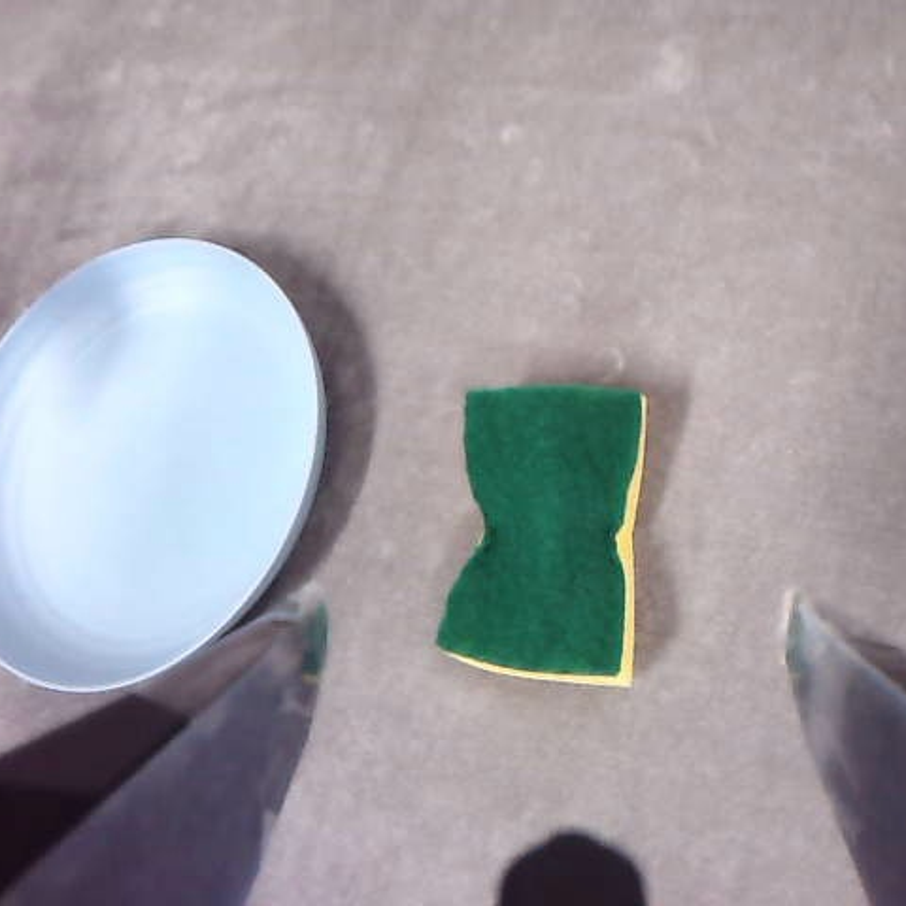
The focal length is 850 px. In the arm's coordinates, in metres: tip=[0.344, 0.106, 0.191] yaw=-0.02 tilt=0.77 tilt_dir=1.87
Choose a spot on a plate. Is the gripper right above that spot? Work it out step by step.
Plate: at (131, 480)
Going straight down, the gripper lands at: (703, 699)
Error right in the picture ≈ -0.254 m
Error up in the picture ≈ 0.098 m
Picture right, in the arm's axes = (cos(yaw), sin(yaw)) = (cos(-0.02), sin(-0.02)) = (1.000, -0.020)
Picture up, in the arm's axes = (-sin(yaw), cos(yaw)) = (0.020, 1.000)
Move = error right × picture right + error up × picture up = -0.254 × (1.000, -0.020) + 0.098 × (0.020, 1.000) = (-0.252, 0.103) m
New position = tip + move = (0.344, 0.106) + (-0.252, 0.103) = (0.092, 0.209) m
Distance to move = √((-0.252)² + 0.103²) = 0.272 m
Lined up (within 0.02 m)? 0.272 ≥ 0.02, so no
